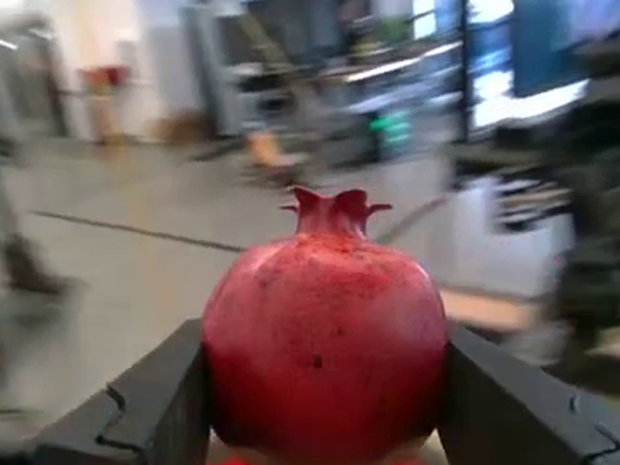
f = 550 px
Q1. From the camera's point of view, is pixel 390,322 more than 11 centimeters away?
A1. no

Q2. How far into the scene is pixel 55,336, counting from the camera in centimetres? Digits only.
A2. 276.4

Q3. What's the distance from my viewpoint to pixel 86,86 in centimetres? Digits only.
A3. 524.4

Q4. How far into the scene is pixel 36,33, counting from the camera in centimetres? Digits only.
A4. 499.8

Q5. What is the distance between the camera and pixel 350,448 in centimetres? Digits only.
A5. 8.5

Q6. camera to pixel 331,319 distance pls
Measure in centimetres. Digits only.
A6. 8.6

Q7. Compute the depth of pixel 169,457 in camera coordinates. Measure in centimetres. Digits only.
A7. 6.6

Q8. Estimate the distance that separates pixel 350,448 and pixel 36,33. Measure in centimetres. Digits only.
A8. 585.8

